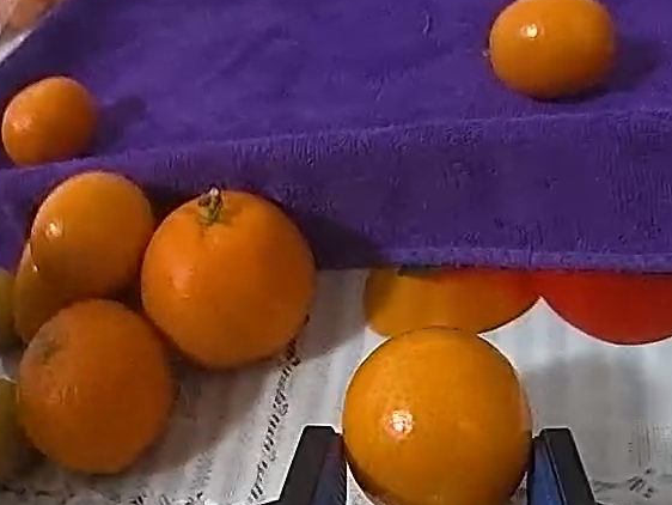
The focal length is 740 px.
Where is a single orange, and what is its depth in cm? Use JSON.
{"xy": [437, 442], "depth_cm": 10.4}
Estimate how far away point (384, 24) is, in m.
0.27
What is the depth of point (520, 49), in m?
0.20
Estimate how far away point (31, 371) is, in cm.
15.0
